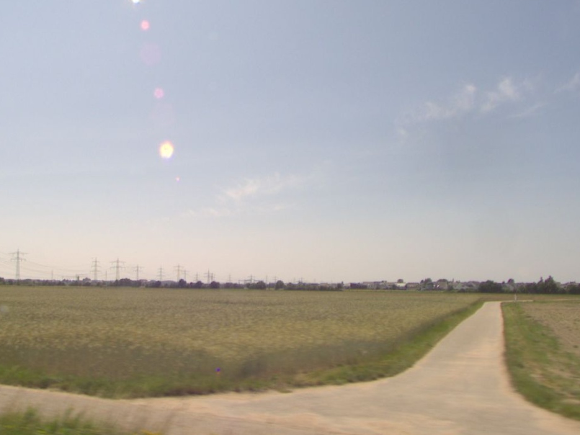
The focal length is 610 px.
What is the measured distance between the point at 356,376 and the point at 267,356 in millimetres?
2496

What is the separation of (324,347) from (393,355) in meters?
4.87

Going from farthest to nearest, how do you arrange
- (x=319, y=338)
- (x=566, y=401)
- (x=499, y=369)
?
1. (x=499, y=369)
2. (x=319, y=338)
3. (x=566, y=401)

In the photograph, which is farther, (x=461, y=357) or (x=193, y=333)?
(x=461, y=357)

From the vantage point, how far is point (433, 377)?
18.2 meters

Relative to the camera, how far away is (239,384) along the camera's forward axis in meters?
14.5

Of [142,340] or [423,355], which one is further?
[423,355]

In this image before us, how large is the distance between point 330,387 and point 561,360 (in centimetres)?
1065

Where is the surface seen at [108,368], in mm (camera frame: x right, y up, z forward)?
(-4666, -3760, 15036)

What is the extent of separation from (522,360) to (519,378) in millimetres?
4812

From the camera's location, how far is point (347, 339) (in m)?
19.8

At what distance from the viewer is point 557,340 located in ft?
104

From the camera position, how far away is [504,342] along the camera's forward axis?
102 ft

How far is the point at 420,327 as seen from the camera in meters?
31.6

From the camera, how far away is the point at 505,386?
17.0 m

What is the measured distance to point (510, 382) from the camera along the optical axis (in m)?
17.7

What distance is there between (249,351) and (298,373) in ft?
6.45

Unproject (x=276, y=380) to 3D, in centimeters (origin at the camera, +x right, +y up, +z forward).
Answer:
(-37, -403, 1558)

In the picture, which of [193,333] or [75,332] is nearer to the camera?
[75,332]

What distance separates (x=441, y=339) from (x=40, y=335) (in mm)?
20073

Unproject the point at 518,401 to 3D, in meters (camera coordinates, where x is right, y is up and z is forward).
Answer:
(5.19, -4.11, 14.80)

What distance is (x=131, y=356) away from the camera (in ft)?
52.0

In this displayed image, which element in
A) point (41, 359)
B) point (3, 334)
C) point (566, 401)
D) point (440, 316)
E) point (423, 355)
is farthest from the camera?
point (440, 316)
